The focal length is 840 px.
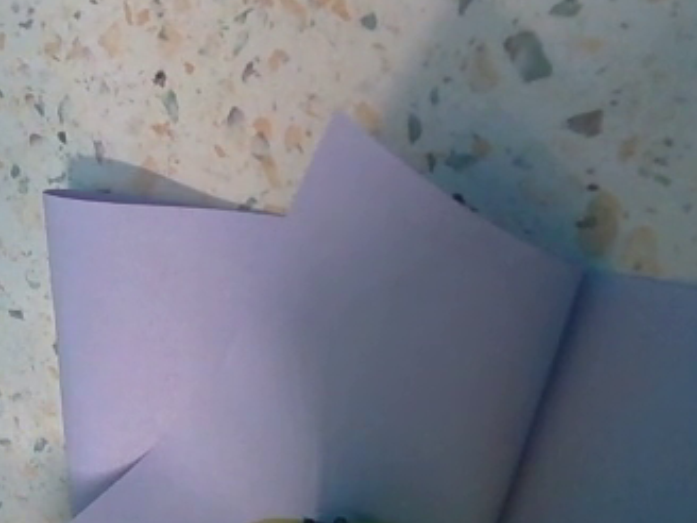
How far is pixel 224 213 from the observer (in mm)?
94

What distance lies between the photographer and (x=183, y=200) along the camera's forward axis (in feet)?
0.321

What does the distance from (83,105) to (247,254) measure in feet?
0.099

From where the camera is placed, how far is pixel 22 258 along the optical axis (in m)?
0.117

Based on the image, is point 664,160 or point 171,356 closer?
point 664,160

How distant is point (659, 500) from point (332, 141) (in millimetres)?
45

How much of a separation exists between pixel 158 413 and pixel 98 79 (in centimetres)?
4.4

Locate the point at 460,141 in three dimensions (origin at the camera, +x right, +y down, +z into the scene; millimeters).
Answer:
(10, -11, 77)

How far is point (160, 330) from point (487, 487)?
4.6 centimetres

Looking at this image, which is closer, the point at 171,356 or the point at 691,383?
the point at 691,383

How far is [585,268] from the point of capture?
7.3cm

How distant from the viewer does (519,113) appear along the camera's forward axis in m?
0.074

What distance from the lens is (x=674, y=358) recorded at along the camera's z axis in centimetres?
7.2

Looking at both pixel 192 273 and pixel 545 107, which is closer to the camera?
pixel 545 107

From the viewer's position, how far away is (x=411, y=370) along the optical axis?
8.6 cm

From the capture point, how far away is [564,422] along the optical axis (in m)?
0.079

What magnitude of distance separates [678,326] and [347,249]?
33 millimetres

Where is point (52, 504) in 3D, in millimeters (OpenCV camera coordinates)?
(-45, 37, 124)

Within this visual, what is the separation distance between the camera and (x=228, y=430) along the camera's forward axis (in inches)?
4.08

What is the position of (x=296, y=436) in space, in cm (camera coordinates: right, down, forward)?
(-0.6, 2.0, 9.7)
